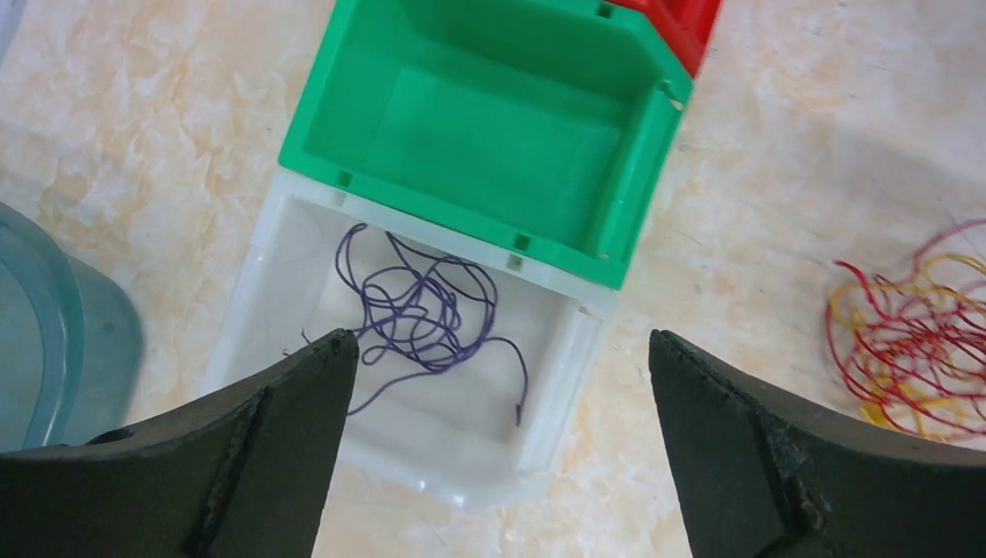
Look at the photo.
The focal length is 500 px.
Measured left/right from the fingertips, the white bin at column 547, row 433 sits 2.4 cm to the right.
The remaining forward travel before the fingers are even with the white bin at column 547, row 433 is 2.8 cm.
